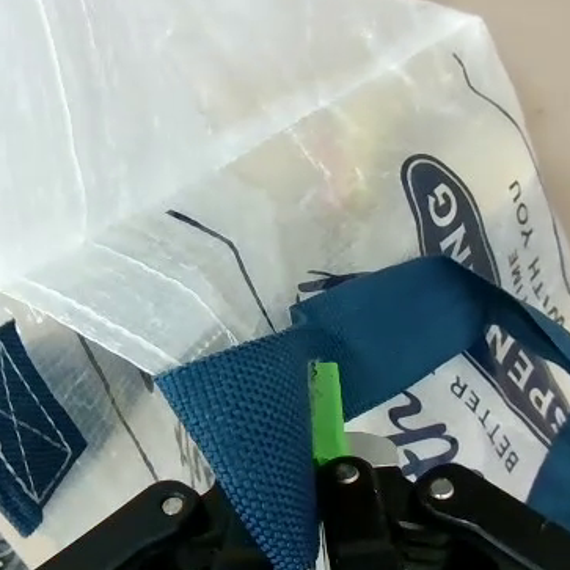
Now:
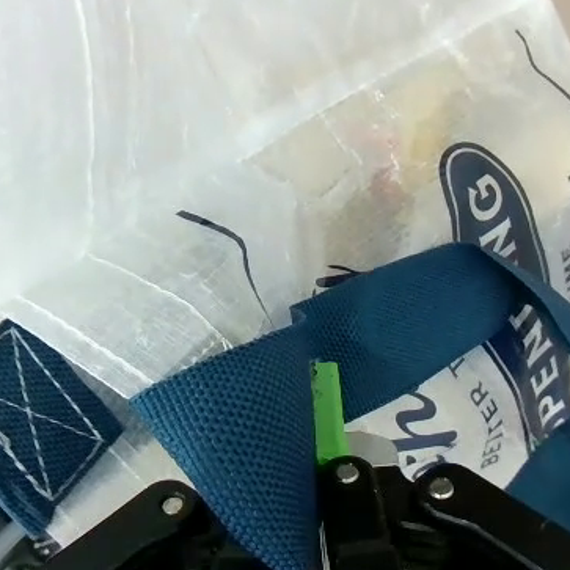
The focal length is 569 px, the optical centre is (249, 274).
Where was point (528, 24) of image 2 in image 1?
[464, 48]
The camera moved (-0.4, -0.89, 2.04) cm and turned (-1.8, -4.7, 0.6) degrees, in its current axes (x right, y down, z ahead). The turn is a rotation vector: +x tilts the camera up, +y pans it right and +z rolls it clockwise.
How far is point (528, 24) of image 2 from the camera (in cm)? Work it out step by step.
Same point in image 1: (464, 48)
Lens distortion: too large to triangulate
Depth ≈ 23.2 cm
